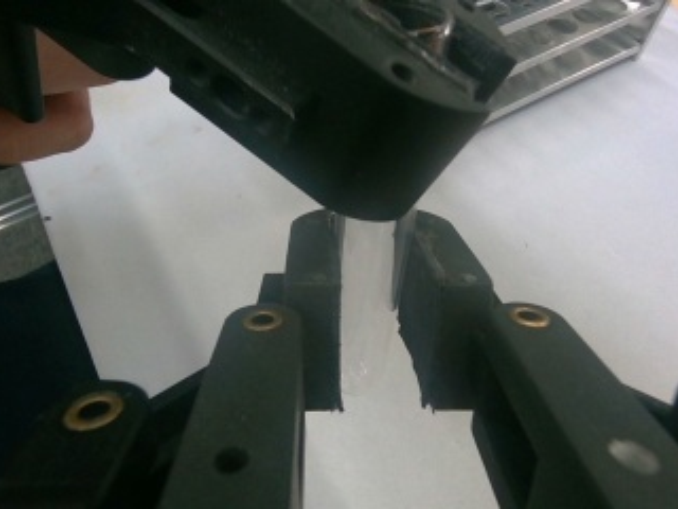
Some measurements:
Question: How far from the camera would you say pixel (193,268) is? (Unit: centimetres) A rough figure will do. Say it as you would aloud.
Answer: twenty-four centimetres

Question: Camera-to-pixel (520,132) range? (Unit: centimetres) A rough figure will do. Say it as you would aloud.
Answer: twenty-nine centimetres

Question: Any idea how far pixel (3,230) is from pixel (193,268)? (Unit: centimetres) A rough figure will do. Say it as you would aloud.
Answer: one hundred nineteen centimetres

